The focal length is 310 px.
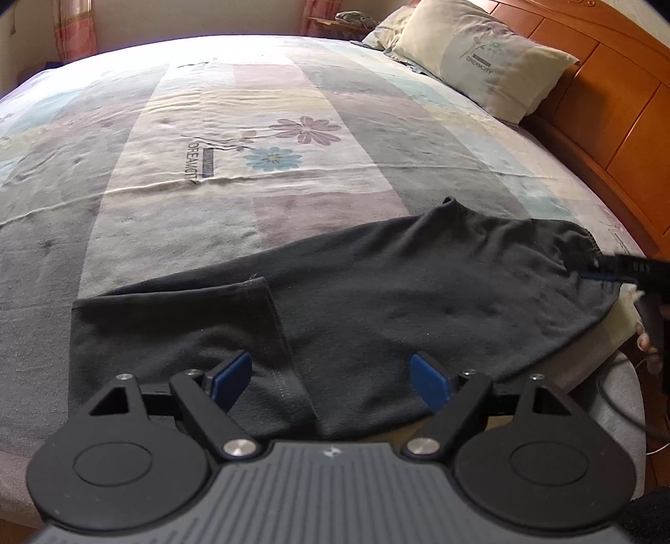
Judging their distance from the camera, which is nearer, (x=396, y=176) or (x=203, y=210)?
(x=203, y=210)

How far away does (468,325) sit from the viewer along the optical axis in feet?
0.82

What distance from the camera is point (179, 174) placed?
0.31 metres

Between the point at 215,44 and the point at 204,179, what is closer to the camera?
the point at 204,179

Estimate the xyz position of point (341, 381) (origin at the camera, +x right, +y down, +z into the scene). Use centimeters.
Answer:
(0.7, 6.4, 19.8)

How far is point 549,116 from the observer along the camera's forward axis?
0.70 m

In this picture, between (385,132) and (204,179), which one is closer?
(204,179)

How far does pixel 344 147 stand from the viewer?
16.21 inches

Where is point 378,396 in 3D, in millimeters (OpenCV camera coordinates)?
(31, 75, 195)

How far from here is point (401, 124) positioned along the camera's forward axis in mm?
510

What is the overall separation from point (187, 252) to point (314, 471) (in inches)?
9.32

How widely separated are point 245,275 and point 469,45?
101.6cm

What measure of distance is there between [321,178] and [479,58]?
80.7 centimetres

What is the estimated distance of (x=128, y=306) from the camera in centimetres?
18.5

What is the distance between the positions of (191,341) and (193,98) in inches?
18.97

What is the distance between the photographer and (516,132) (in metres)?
0.70

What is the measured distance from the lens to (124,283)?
0.704ft

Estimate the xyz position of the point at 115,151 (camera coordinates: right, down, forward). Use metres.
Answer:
(-0.293, -0.178, 0.321)

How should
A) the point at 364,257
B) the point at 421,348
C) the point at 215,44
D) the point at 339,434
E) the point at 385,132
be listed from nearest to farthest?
the point at 339,434, the point at 421,348, the point at 364,257, the point at 385,132, the point at 215,44

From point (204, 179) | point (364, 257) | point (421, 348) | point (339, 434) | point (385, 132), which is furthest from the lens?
point (385, 132)

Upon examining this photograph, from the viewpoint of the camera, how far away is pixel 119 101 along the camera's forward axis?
16.84 inches

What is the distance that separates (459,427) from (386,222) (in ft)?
0.81

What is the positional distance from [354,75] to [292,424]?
0.82m
